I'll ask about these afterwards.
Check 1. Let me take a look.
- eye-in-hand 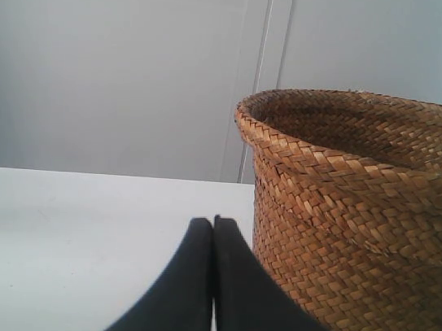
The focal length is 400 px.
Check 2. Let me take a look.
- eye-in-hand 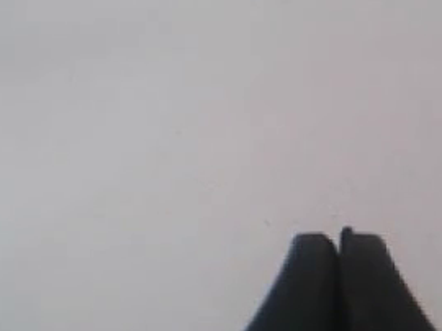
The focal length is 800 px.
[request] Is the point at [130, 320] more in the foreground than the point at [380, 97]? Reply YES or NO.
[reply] YES
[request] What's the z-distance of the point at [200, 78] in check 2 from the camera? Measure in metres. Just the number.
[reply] 0.551
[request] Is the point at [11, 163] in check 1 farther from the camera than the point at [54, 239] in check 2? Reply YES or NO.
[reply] YES
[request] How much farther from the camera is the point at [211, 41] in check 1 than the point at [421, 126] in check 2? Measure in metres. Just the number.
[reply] 0.562
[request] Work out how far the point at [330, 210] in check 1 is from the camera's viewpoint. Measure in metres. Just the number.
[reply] 0.256
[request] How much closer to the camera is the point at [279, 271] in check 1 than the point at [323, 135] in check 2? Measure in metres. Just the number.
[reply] 0.195
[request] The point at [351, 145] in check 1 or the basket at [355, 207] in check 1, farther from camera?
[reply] point at [351, 145] in check 1
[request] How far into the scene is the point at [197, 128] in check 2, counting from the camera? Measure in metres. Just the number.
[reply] 0.514
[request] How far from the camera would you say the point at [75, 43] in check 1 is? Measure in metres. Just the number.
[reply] 1.008
